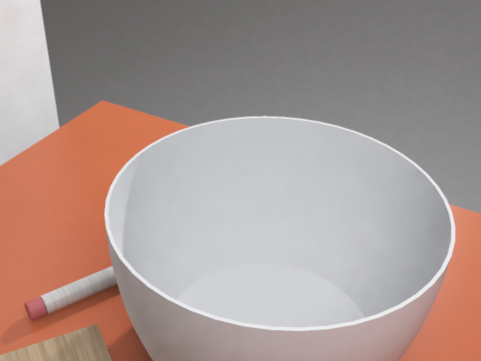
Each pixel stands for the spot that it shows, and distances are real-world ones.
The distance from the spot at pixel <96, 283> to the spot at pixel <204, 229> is 11.3 cm.
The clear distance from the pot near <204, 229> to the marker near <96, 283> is 3.5 cm.
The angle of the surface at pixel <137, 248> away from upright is 12 degrees.
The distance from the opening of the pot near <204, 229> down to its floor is 14.9 cm.
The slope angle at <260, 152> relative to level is 86 degrees.
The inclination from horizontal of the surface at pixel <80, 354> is 0 degrees.
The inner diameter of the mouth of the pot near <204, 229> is 25.4 cm.
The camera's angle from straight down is 55 degrees.
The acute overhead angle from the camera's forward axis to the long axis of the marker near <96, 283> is 53 degrees.
